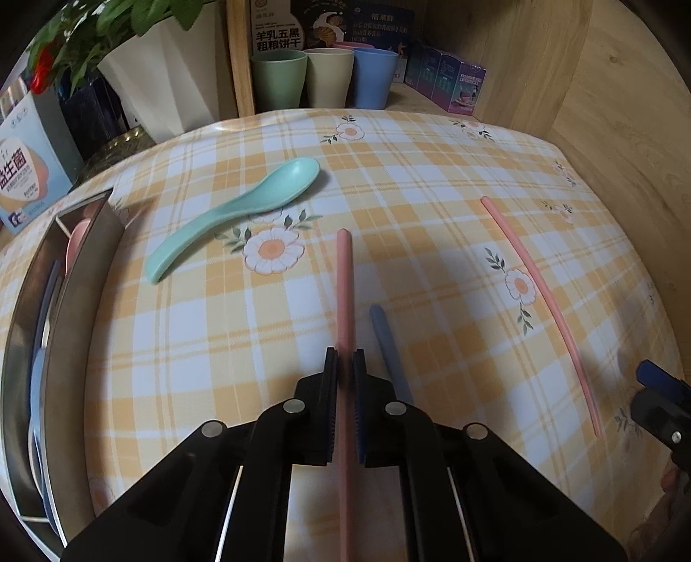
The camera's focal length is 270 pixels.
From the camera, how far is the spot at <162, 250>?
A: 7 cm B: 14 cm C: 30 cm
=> B
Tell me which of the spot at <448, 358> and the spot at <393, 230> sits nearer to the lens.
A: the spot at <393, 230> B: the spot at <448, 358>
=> B
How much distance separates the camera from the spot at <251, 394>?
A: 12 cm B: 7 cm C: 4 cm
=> A
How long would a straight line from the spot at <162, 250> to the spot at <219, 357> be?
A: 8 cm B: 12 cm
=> A
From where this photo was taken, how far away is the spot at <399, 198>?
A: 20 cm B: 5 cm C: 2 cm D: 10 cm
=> A
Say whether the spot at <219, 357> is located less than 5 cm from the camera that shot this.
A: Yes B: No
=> B
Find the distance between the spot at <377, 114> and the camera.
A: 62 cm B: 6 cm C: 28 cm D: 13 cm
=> C
